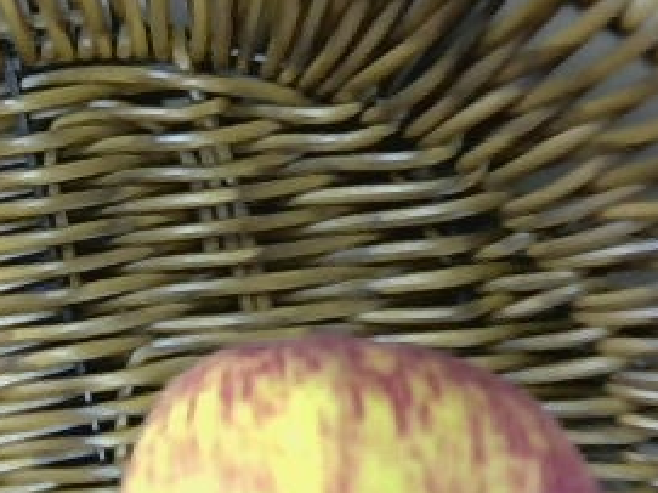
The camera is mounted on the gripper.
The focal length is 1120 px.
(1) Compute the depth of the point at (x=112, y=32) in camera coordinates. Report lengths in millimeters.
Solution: The point at (x=112, y=32) sits about 175 millimeters away.
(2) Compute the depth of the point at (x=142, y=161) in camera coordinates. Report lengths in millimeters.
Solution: The point at (x=142, y=161) sits about 183 millimeters away.
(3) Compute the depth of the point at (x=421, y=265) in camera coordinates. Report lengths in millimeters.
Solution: The point at (x=421, y=265) sits about 187 millimeters away.
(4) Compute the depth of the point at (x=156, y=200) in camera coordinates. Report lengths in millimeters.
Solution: The point at (x=156, y=200) sits about 183 millimeters away.
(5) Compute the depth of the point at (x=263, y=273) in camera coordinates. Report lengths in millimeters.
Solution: The point at (x=263, y=273) sits about 187 millimeters away.
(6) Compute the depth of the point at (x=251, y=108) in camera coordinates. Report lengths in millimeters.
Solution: The point at (x=251, y=108) sits about 180 millimeters away.
